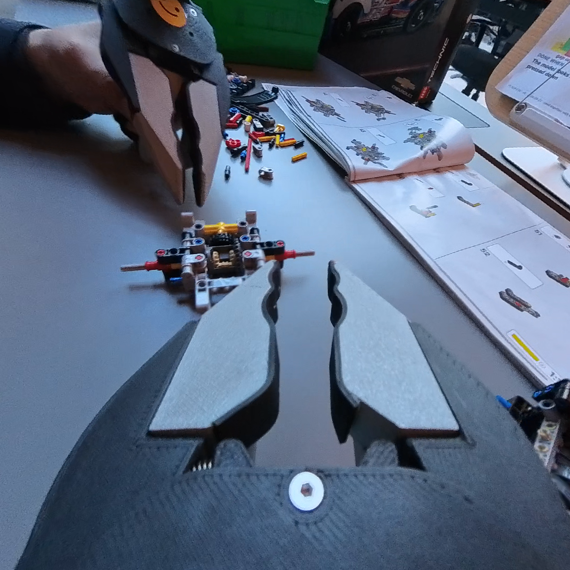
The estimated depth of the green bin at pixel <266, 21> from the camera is 469 mm.
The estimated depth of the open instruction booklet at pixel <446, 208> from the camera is 306 mm.
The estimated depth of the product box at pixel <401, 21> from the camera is 470 mm.
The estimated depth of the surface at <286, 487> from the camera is 49 mm.
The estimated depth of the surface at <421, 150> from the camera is 342 mm.
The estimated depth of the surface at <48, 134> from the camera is 312 mm.
